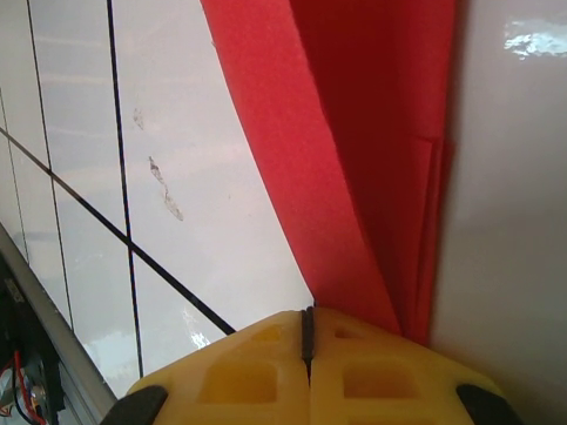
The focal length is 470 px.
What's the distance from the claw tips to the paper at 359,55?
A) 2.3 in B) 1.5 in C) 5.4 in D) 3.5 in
A
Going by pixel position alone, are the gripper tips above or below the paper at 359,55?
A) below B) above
A
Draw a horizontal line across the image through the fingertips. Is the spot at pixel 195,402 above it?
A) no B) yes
A
